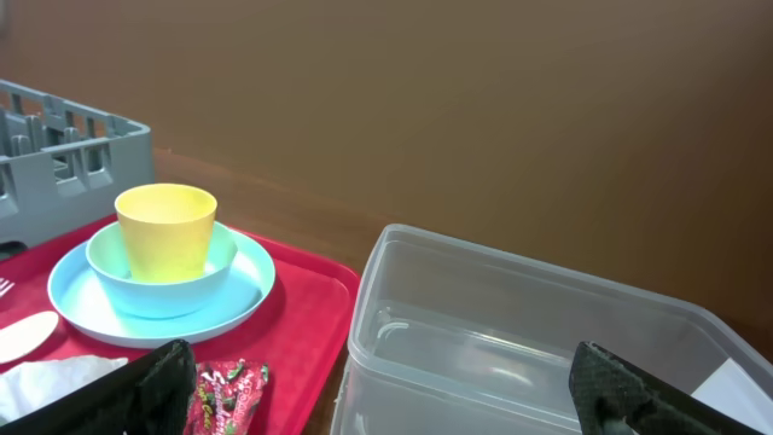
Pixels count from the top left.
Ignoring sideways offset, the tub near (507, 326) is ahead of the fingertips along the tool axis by 24.0 cm.
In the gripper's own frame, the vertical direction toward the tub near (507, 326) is down.
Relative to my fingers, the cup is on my left.
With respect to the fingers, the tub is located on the right.
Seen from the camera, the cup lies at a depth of 30.3 cm.
